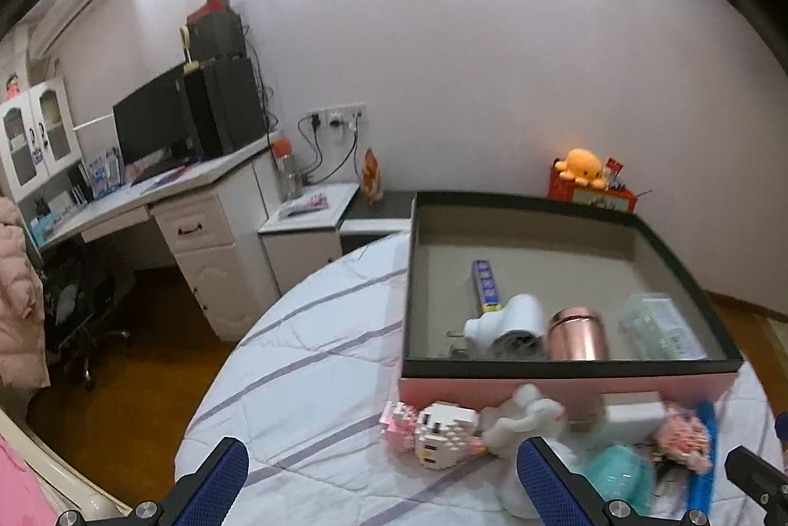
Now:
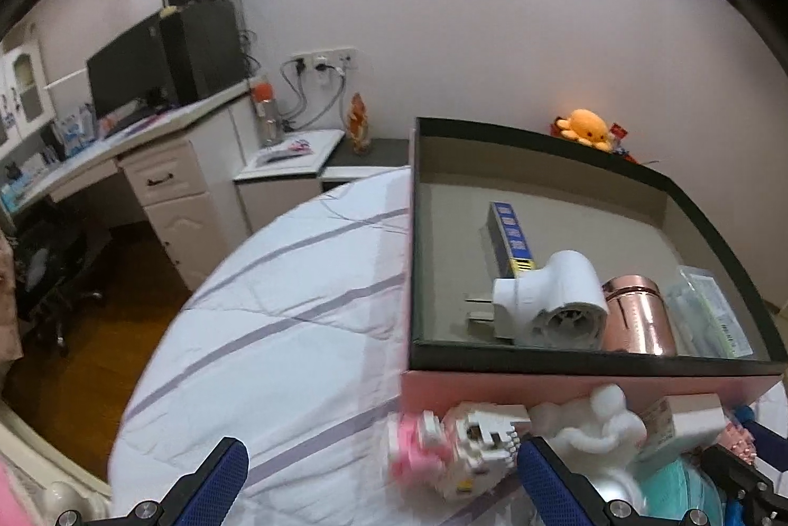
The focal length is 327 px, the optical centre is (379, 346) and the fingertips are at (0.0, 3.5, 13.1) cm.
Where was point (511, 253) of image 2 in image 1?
[483, 299]
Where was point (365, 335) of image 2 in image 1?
[378, 363]
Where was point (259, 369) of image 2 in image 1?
[302, 387]
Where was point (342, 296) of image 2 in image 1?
[361, 336]
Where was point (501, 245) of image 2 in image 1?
[478, 293]
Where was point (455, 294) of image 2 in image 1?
[443, 331]
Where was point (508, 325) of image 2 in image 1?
[475, 350]
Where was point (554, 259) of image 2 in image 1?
[510, 302]
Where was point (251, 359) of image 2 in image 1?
[296, 380]
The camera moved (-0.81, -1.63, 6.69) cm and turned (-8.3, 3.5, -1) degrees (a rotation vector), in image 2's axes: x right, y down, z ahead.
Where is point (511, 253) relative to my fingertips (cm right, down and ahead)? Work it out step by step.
Same point in image 1: (483, 299)
Lens distortion: too large to triangulate
Depth by eye ≈ 16.7 cm
Right of the camera ≈ 7.4 cm
Down from the camera ≈ -5.2 cm
Offset = (right, down, depth) - fingertips = (7.4, -5.2, 16.7) - (0.0, 3.5, 13.1) = (7.4, -8.7, 3.6) cm
Is that point where the fingertips would close? no
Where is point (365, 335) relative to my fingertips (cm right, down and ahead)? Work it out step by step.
Same point in image 1: (378, 363)
Lens distortion: small
With the camera's turn undone = (378, 363) rotated by (8.3, -3.5, 1) degrees = (358, 315)
Parallax in y = 315 - 335 = -20 px
Pixels from centre = 315 - 346 = -31 px
Depth = (focal length * move down - pixels from centre * move ahead) / parallax = (327 * (-1.63) - (-31) * 6.69) / (-20) = (-533.01 - (-207.39)) / (-20) = -325.62 / (-20) = 16.3 cm
Right of the camera = (x - centre x) * depth / focal length = (365 - 379) * 16.3 / 327 = -0.7 cm
Down from the camera = (y - centre y) * depth / focal length = (335 - 346) * 16.3 / 327 = -0.5 cm
Offset = (right, down, depth) - fingertips = (-0.7, -0.5, 16.3) - (0.0, 3.5, 13.1) = (-0.7, -4.0, 3.2) cm
Is that point where the fingertips would close? no
